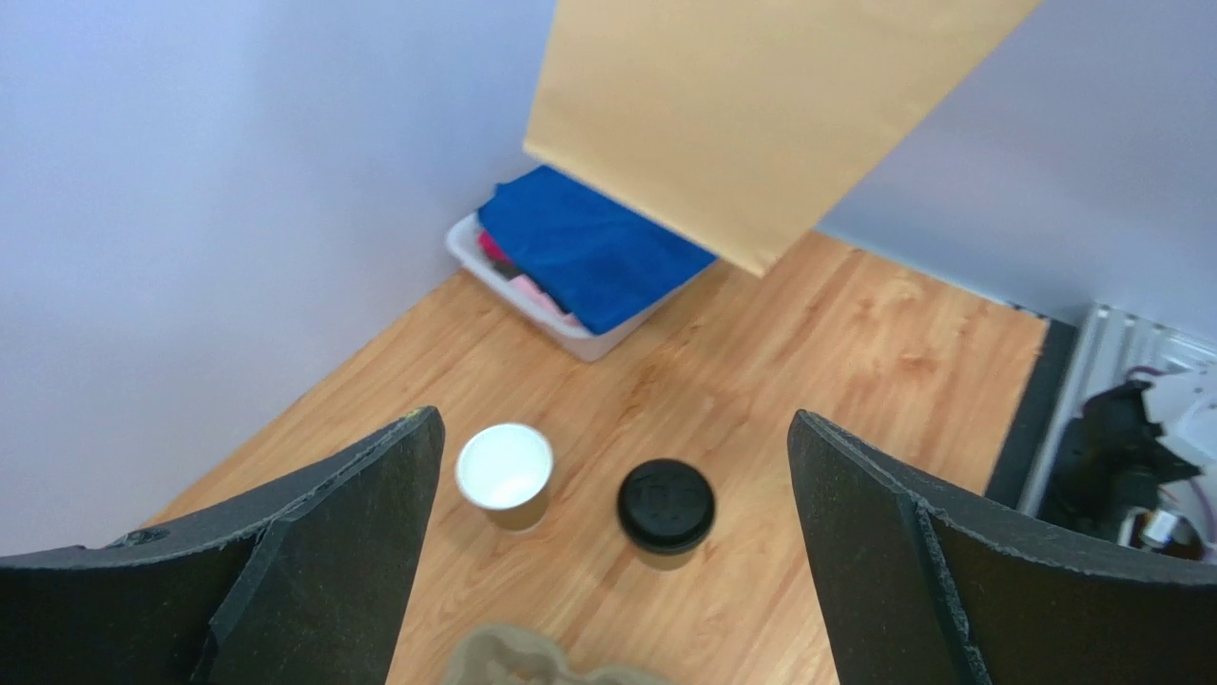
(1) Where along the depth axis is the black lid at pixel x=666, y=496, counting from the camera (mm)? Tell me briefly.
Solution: 539 millimetres or so.
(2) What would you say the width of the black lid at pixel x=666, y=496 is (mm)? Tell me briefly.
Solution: Probably around 84 millimetres.
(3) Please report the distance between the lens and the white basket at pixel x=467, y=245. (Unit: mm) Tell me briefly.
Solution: It's about 761 millimetres away.
